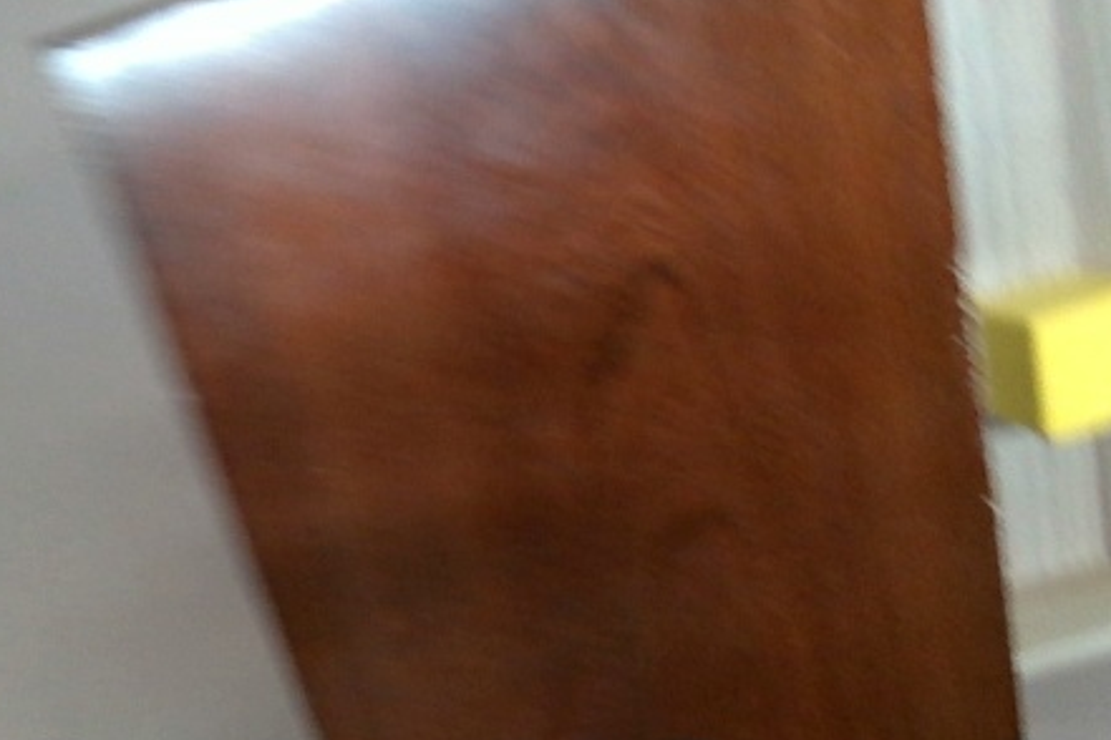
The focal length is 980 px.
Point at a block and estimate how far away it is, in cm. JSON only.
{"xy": [1071, 356], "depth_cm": 36.6}
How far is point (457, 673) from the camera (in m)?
0.352
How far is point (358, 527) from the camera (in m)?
0.333
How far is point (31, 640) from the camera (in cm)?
57.4
